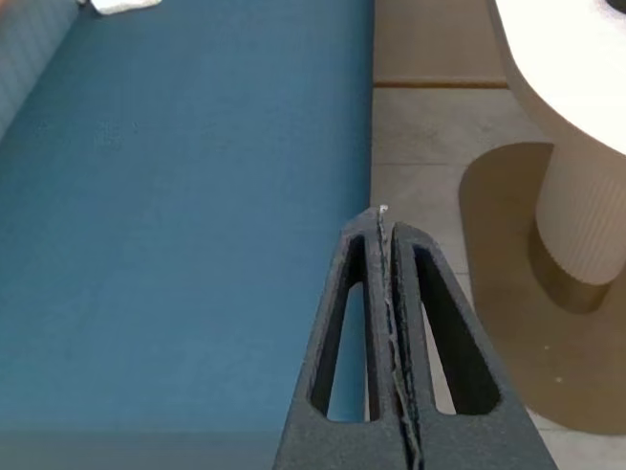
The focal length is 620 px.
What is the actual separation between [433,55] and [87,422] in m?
1.334

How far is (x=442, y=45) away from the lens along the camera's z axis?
157.9 cm

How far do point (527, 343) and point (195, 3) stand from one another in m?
0.811

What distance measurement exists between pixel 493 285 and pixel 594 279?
182mm

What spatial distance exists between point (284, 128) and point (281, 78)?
110mm

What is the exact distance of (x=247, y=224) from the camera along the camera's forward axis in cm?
69.5

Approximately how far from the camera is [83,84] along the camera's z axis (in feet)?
2.949

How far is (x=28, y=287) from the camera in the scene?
64.6cm

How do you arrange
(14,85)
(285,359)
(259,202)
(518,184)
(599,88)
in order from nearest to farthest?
1. (599,88)
2. (285,359)
3. (259,202)
4. (14,85)
5. (518,184)

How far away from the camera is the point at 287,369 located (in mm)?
571

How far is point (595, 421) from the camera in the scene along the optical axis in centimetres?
98.9

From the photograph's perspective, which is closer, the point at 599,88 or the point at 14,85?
the point at 599,88

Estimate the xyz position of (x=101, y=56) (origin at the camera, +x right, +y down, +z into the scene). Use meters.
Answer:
(-0.314, -0.265, 0.942)

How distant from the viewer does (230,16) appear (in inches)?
39.58

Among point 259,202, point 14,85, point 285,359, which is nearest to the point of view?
point 285,359

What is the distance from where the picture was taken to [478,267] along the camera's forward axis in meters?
1.208

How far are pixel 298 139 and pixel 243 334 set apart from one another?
29.5 centimetres

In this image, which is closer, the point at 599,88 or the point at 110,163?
the point at 599,88

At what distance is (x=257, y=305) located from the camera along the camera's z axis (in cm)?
61.7

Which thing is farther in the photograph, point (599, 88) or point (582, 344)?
point (582, 344)

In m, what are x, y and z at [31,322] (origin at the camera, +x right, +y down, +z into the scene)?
(-0.277, 0.086, 0.613)

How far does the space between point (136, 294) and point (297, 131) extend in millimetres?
300

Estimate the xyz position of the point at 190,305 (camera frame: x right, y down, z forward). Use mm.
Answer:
(-121, 70, 620)
